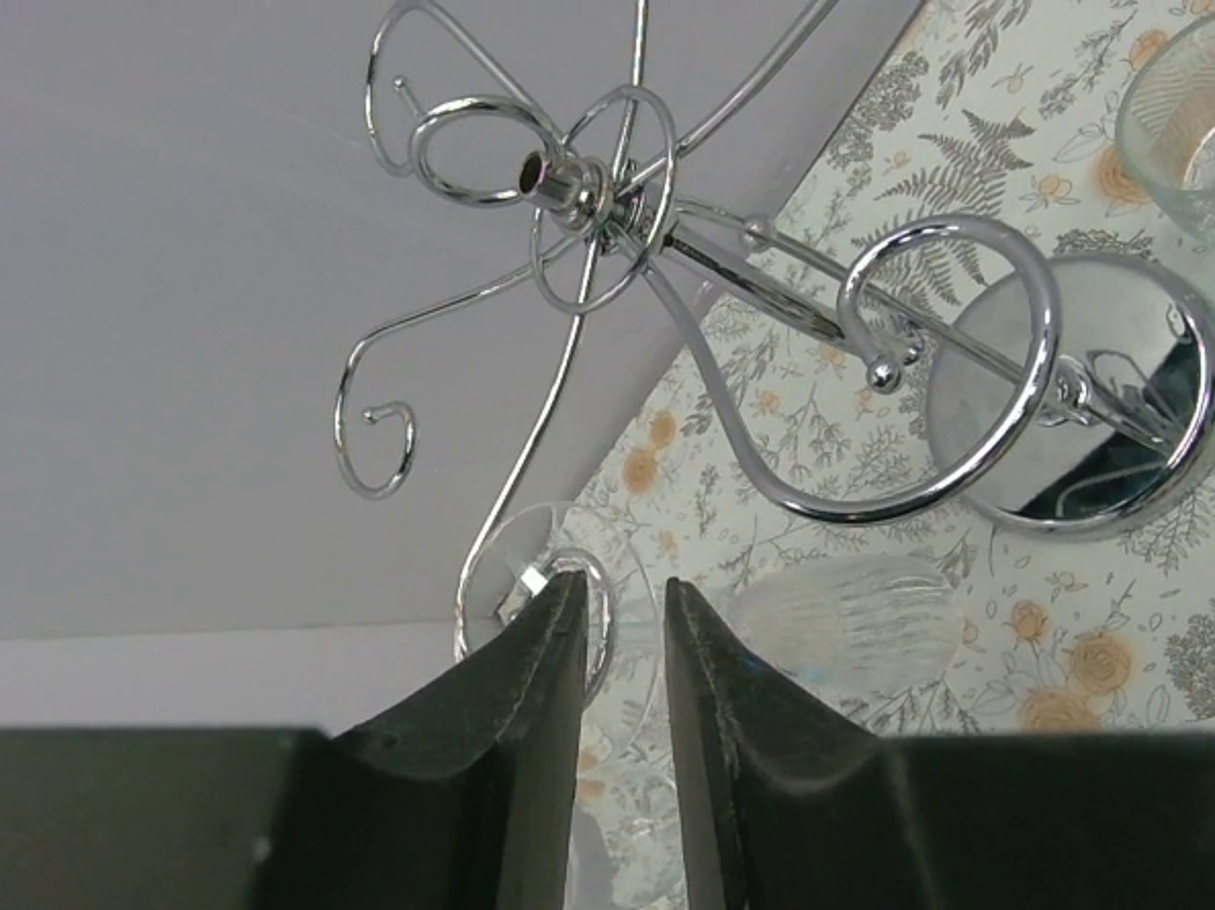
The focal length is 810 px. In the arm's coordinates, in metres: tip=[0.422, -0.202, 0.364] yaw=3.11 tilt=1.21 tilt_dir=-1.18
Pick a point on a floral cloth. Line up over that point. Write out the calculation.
Floral cloth: pixel (1164, 624)
Going straight down, the gripper lands at: (1150, 610)
Error right in the image ≈ 0.005 m
Error up in the image ≈ -0.007 m
Image right, in the arm's axes = (cos(yaw), sin(yaw)) = (cos(3.11), sin(3.11)) = (-1.000, 0.032)
Image up, in the arm's axes = (-sin(yaw), cos(yaw)) = (-0.032, -1.000)
Move = error right × image right + error up × image up = 0.005 × (-1.000, 0.032) + (-0.007) × (-0.032, -1.000) = (-0.005, 0.007) m
Goal = tip + move = (0.422, -0.202) + (-0.005, 0.007) = (0.417, -0.195) m
Distance to move = √((-0.005)² + 0.007²) = 0.009 m
Lined up before moving (within 0.02 m)? 0.009 < 0.02, so yes
